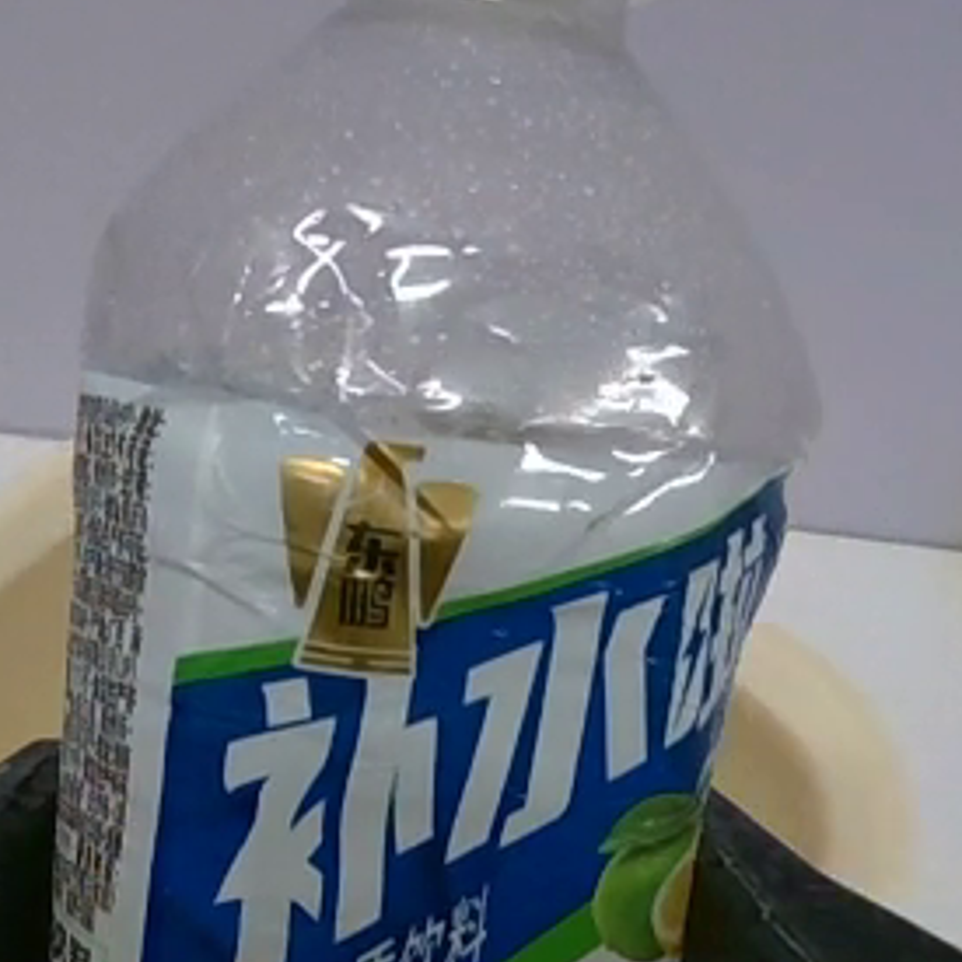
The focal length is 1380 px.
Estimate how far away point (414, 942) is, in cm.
10.6
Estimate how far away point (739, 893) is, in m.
0.104
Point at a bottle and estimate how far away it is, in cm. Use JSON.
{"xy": [453, 411], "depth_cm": 9.9}
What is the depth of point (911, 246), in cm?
55.0
